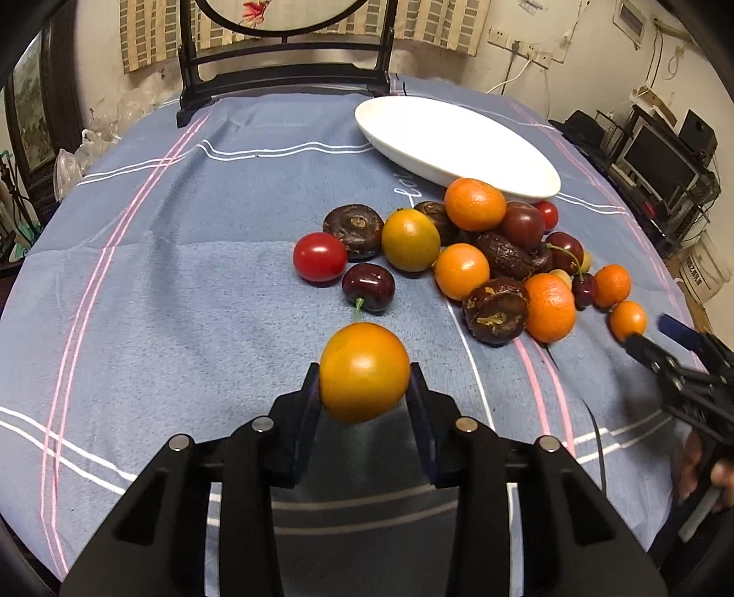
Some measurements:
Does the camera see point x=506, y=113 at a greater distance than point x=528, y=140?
yes
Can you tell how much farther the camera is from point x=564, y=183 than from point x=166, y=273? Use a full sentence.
Measured from the camera, point x=564, y=183 sits behind point x=166, y=273 by 16.6 centimetres.
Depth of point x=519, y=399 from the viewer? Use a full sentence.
From the lens, point x=519, y=399 is about 13.9 centimetres away.
